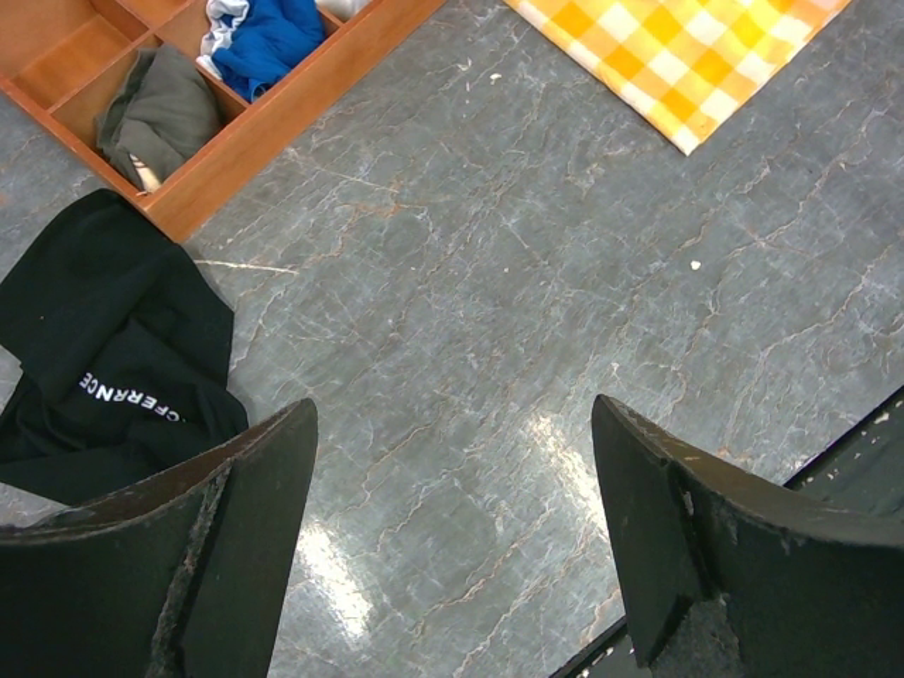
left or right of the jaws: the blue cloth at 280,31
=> left
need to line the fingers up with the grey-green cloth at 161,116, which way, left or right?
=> left
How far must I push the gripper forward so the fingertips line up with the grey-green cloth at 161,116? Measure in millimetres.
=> 236
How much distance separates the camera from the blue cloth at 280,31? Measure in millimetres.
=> 349
